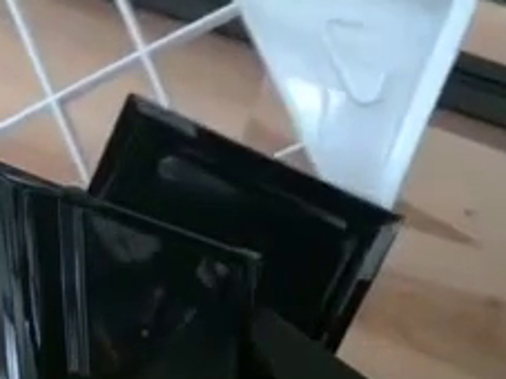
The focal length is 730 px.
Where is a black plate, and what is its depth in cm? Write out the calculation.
Location: (179, 172)
Endpoints: (105, 153), (369, 285)
Size in the image = √((369 - 105)² + (285 - 153)²) = 295 px
Physical size ≈ 6.3 cm
Distance = focal length · physical size / size in the image = 730 · 6.3 / 295 = 15.6 cm
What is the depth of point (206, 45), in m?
0.317
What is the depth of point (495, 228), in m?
0.290
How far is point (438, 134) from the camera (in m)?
0.294
